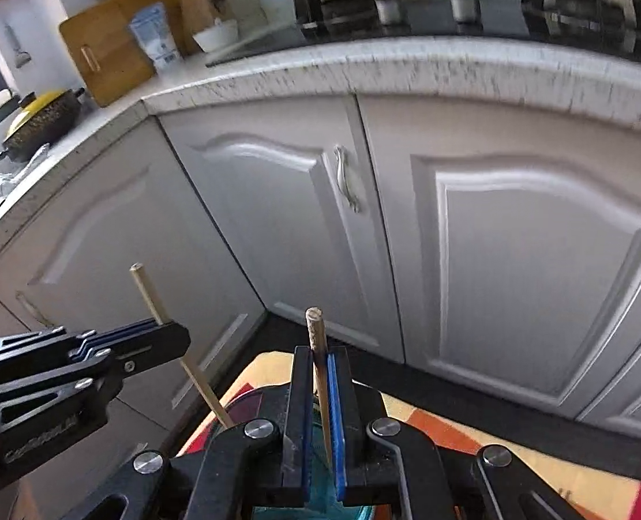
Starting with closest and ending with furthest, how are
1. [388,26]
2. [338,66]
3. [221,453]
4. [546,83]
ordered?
1. [221,453]
2. [546,83]
3. [338,66]
4. [388,26]

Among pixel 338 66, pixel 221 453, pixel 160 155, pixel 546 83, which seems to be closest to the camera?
pixel 221 453

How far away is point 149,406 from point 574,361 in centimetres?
92.9

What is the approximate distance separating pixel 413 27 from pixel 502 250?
0.302 metres

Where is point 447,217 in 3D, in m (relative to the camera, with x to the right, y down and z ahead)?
(0.164, -0.055, 0.438)

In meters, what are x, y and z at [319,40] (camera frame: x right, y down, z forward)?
(0.001, -0.291, 0.407)

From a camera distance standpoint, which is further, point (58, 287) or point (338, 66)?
point (58, 287)

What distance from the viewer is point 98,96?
69.4 cm

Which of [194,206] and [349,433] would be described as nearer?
[349,433]

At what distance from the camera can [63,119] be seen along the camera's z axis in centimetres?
67.2

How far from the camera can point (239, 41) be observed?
708 millimetres

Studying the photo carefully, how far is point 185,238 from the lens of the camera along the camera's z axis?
76.4 centimetres

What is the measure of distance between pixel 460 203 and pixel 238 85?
0.325 metres

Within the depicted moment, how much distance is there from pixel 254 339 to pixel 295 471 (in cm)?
98.7

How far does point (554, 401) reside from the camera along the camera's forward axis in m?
0.583

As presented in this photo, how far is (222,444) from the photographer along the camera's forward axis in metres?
0.068

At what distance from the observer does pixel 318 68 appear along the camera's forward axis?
34.9 cm

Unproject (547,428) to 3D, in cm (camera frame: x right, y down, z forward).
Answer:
(51.4, 37.4, 61.5)

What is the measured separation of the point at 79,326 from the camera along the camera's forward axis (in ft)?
1.901

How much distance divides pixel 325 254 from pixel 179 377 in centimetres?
51.6

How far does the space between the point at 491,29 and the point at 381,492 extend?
429mm

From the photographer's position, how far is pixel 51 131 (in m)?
0.646

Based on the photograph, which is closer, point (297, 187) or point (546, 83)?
point (546, 83)
